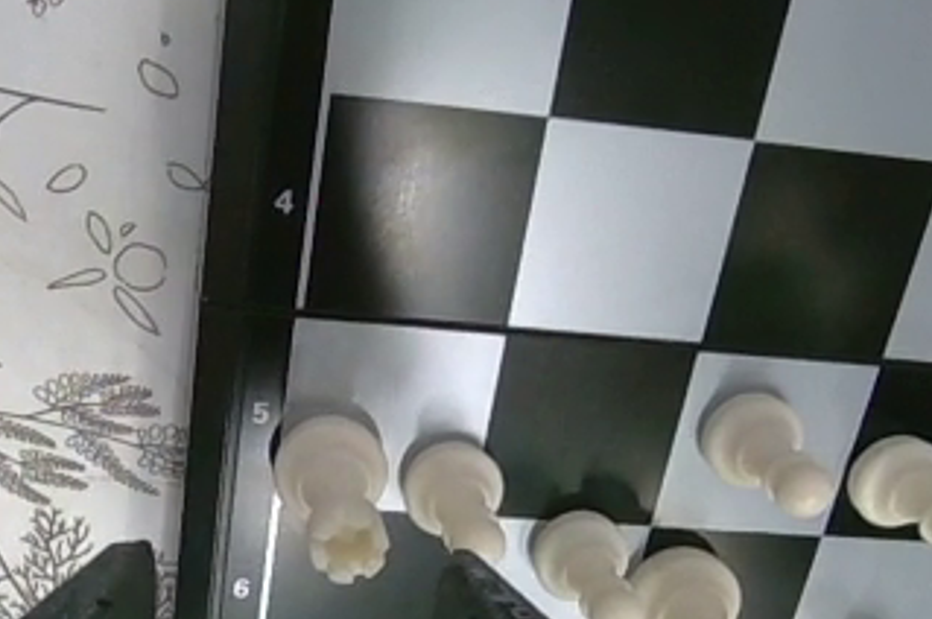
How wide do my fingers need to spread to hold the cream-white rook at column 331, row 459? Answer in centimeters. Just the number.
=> 1.5
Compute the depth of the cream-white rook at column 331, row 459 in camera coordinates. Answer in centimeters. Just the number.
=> 17.7
